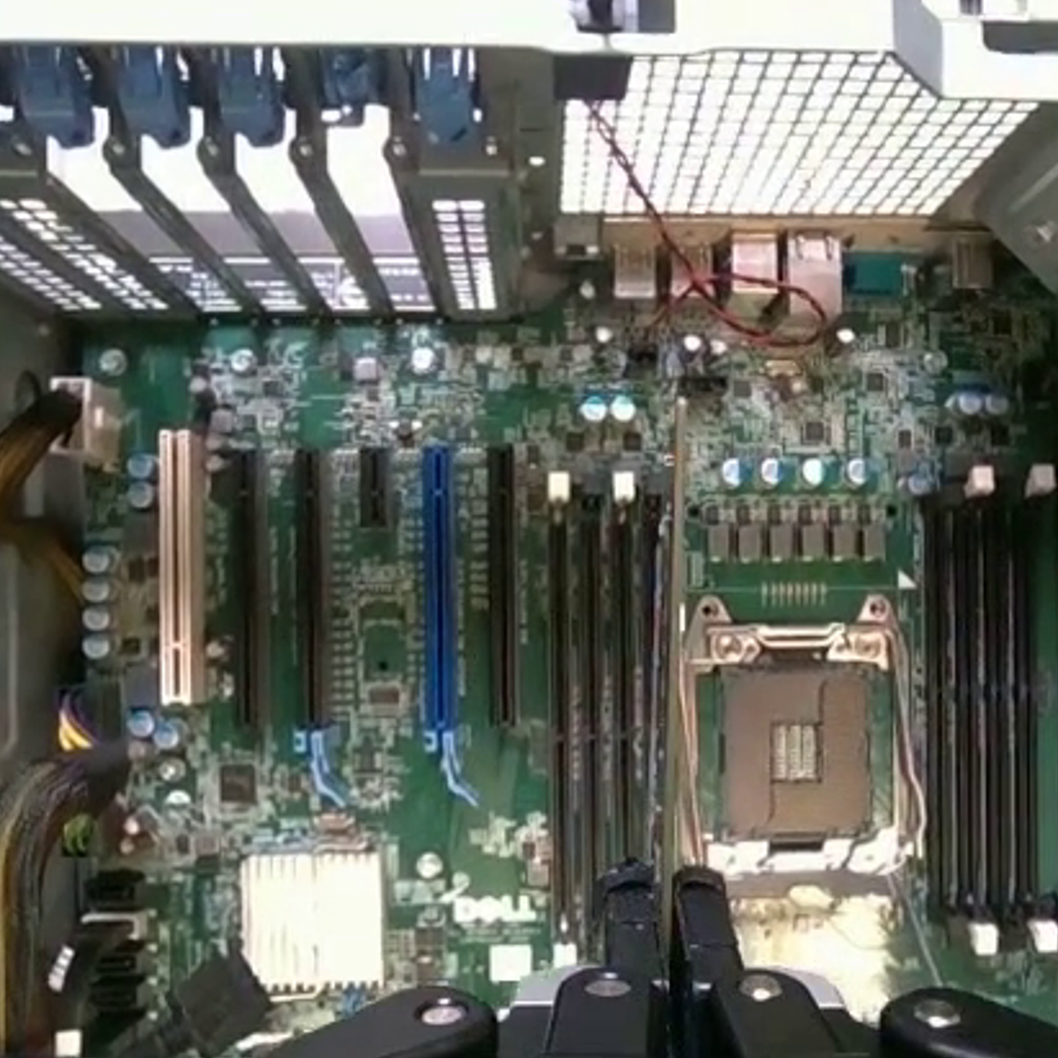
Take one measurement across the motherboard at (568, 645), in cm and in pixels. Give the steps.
Physical size ≈ 31.6 cm
Edge pixels: (85, 657), (1057, 634)
Size in pixels = √((1057 - 85)² + (657 - 634)²) = 972 px
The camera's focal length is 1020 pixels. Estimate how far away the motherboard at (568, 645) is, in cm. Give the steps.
Distance from the camera = focal length × physical size / size in pixels = 1020 × 31.6 / 972 = 33.2 cm
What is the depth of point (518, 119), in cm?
22.0
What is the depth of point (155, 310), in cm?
31.5
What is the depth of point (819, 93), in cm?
20.9
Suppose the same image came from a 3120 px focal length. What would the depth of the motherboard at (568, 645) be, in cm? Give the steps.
Distance from the camera = focal length × physical size / size in pixels = 3120 × 31.6 / 972 = 101.4 cm
